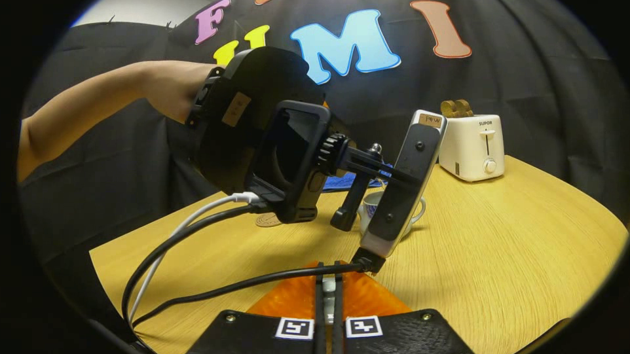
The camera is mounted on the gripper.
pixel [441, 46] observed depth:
46.6 cm
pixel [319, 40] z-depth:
58.1 cm
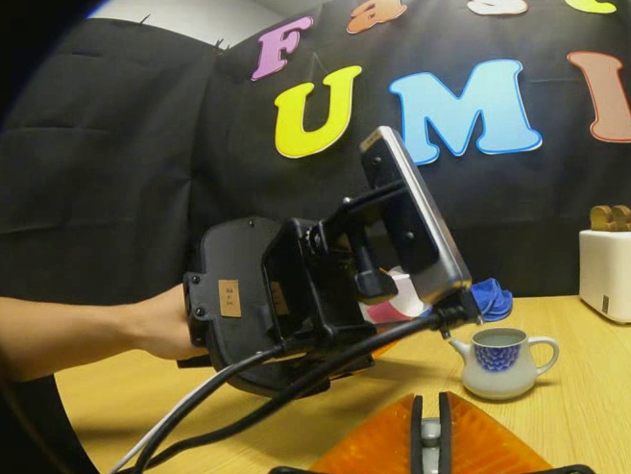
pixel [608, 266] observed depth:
29.7 cm
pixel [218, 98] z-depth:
100.3 cm
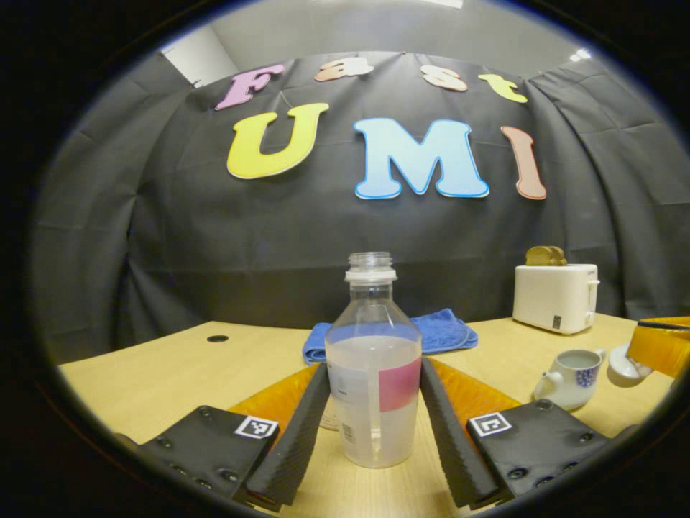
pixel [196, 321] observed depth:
64.0 cm
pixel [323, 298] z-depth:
58.6 cm
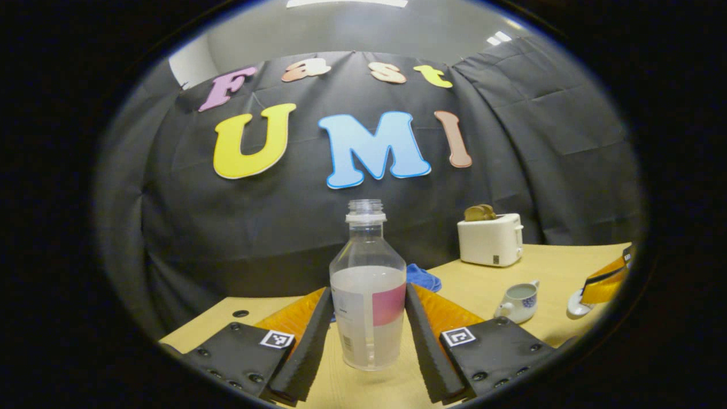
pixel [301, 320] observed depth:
8.3 cm
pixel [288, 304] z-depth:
47.6 cm
